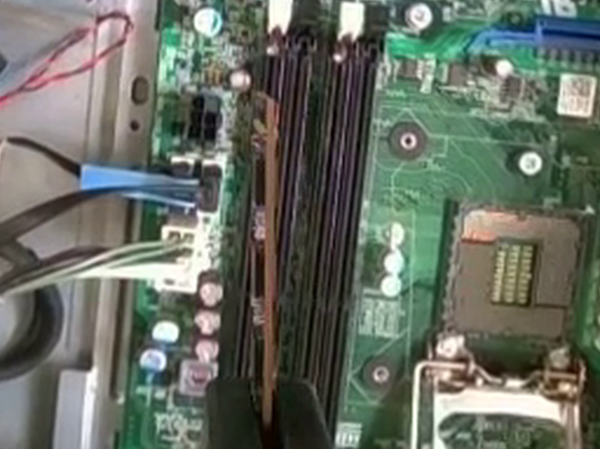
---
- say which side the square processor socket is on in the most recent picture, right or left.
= right
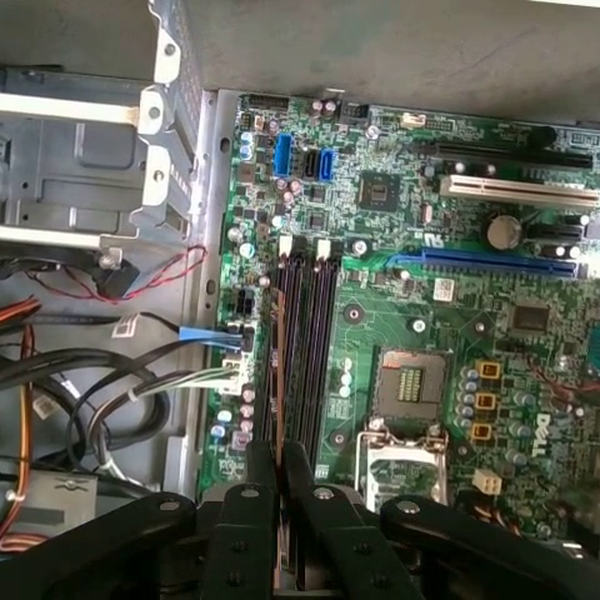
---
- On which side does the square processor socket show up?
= right
